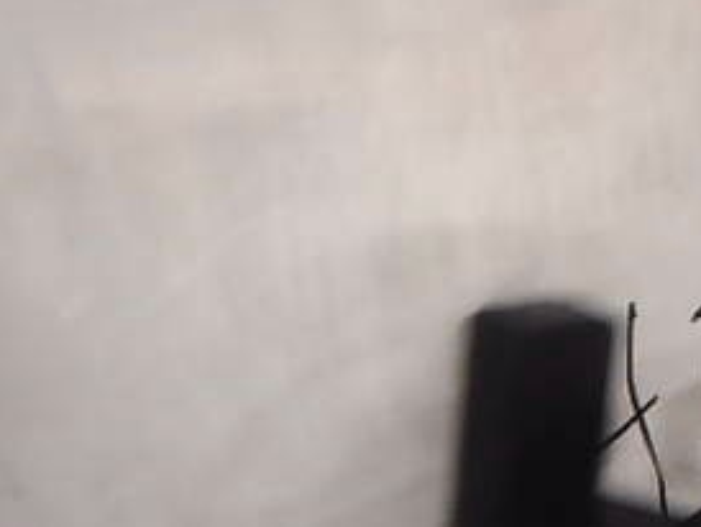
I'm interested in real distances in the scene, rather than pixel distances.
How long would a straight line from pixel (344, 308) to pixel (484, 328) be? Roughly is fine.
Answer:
2in
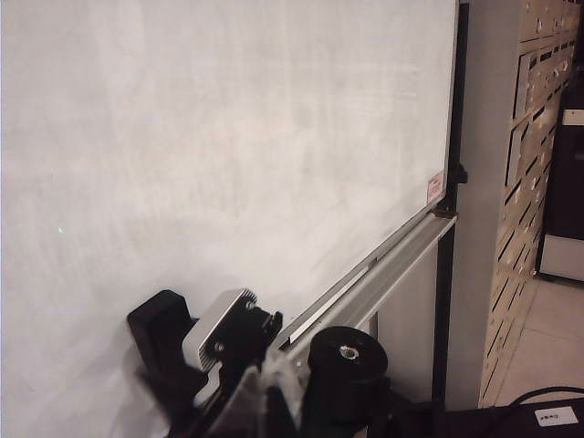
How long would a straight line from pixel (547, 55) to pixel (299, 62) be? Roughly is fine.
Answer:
44in
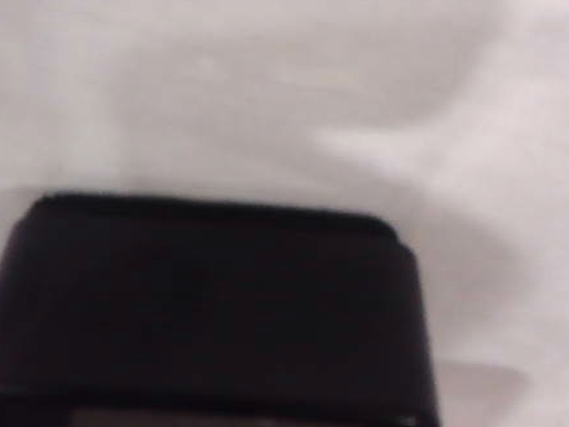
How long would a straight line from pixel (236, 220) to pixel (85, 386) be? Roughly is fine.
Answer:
1in
